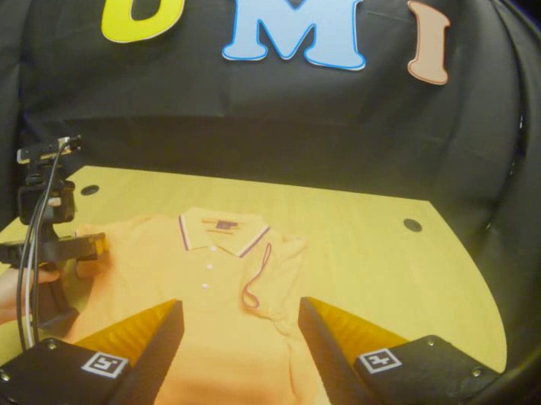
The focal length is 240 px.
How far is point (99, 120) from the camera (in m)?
0.634
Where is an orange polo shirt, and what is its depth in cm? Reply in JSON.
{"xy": [215, 376], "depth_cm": 21.7}
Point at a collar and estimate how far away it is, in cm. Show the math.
Position in the image: (212, 227)
Endpoints: (179, 227), (260, 237)
Apparent span = √((260 − 179)² + (237 − 227)²) = 82 px
Actual span ≈ 15.5 cm
Distance = focal length × actual span / apparent span = 240 × 15.5 / 82 = 45.4 cm
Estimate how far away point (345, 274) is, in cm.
37.1
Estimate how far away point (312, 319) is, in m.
0.117
